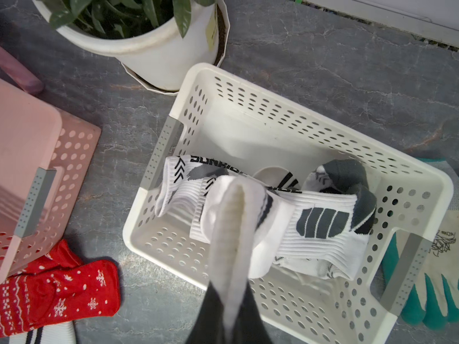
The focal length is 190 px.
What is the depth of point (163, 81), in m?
0.246
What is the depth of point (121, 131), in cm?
29.5
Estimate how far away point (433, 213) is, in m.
0.194
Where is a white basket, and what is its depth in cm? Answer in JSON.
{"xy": [246, 127], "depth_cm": 28.1}
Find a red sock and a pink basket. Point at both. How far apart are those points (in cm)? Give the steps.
Red sock: pixel (60, 295), depth ≈ 29.6 cm
Pink basket: pixel (22, 147), depth ≈ 29.9 cm
Offset in the image plane ≈ 22.2 cm
Depth offset = 29.9 - 29.6 = 0.3 cm
Total distance = √(offset in the image plane² + depth offset²) = √(22.2² + 0.3²) = 22.2 cm
